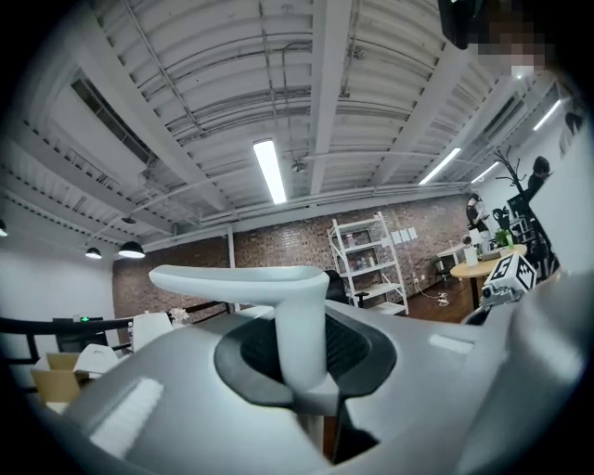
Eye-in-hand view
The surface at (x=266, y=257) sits 2.9 m from the camera.
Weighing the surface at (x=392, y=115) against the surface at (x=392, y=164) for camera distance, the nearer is the surface at (x=392, y=115).
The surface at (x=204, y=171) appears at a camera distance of 1.9 m.
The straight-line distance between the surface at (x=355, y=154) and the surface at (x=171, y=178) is 2.9 m.
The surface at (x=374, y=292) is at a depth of 2.1 m.
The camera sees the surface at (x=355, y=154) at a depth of 1.8 m.
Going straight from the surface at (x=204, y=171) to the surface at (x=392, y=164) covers 3.4 m.
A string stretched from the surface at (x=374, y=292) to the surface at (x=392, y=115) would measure 2.9 m.
